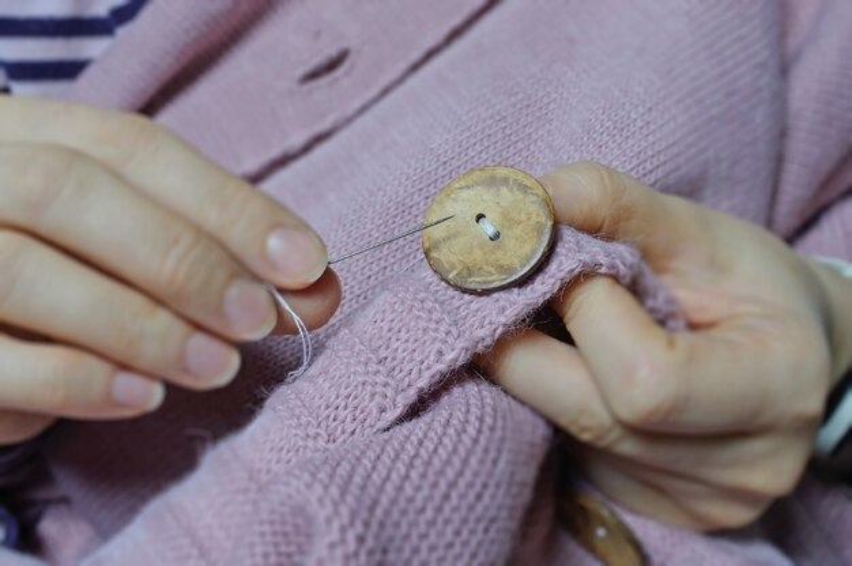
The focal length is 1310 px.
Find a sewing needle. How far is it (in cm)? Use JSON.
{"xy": [387, 241], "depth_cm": 29.2}
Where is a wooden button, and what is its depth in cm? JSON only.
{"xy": [489, 229], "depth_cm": 28.0}
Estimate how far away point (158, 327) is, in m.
0.284
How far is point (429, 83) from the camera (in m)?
0.360
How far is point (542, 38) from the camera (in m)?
0.358
